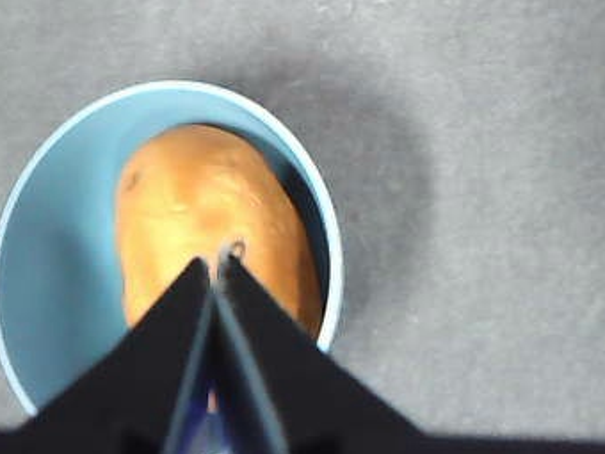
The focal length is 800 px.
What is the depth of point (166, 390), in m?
0.088
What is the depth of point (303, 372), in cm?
9.2
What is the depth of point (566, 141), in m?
0.266
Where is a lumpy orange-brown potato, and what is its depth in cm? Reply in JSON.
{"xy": [210, 219], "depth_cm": 24.3}
